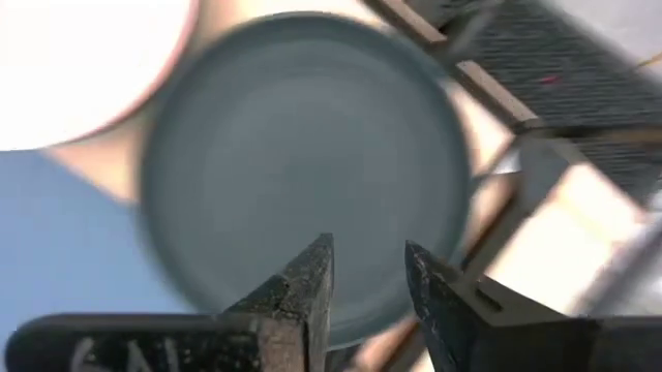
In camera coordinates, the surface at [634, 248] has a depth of 12.9in.
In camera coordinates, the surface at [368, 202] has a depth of 7.7in.
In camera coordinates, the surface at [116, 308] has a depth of 10.7in.
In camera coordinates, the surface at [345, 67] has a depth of 7.4in.
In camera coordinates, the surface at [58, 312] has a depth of 10.5in.
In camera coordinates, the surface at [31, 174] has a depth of 9.7in.
